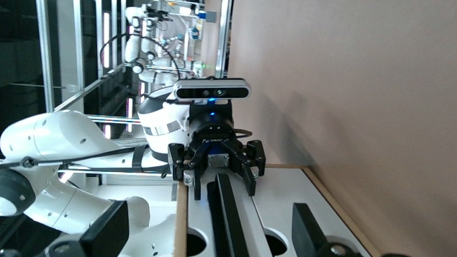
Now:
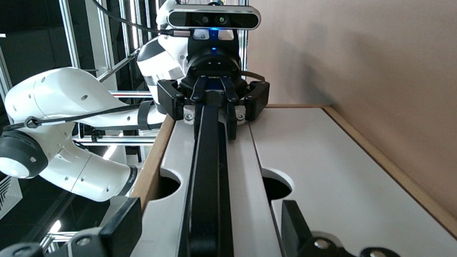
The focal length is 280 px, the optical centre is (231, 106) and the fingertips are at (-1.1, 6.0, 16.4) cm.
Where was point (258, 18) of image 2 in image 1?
[248, 90]
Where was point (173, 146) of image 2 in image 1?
[193, 206]
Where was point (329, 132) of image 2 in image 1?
[310, 194]
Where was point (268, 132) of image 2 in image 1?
[261, 193]
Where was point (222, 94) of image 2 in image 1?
[225, 158]
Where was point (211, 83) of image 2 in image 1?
[213, 146]
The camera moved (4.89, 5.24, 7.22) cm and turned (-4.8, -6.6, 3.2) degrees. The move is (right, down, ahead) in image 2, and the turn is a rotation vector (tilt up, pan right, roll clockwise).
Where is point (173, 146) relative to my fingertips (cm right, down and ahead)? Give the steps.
Match in image 1: (193, 206)
Lens distortion: small
With the camera's turn undone = (193, 206) rotated by (4.8, 6.6, -3.2) degrees = (231, 181)
Disparity in x = 231 − 173 = 58 px
Pixels from centre = 231 − 231 = 0 px
Depth = (focal length × move right − pixels from centre × move ahead) ÷ disparity = (280 × 4.89 − 0 × 7.22) ÷ 58 = (1369.2 − 0) ÷ 58 = 1369.2 ÷ 58 = 23.6 cm
Right of the camera = (x − centre x) × depth ÷ focal length = (173 − 231) × 23.6 ÷ 280 = -4.9 cm
Down from the camera = (y − centre y) × depth ÷ focal length = (146 − 106) × 23.6 ÷ 280 = 3.4 cm
From the fingertips = (right, down, depth) − fingertips = (-4.9, 3.4, 23.6) − (-1.1, 6.0, 16.4) = (-3.8, -2.6, 7.2) cm
If I closed now, would that point be between the fingertips? no
